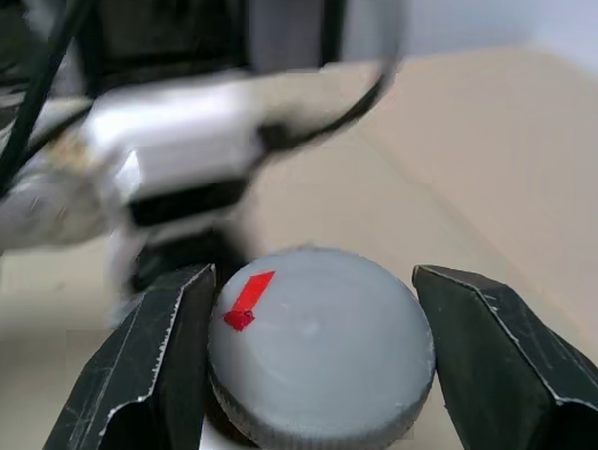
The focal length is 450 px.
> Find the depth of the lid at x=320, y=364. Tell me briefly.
The camera sees the lid at x=320, y=364 at a depth of 8.2 cm.
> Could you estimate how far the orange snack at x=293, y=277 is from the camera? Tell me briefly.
This image doesn't seem to have an orange snack in it.
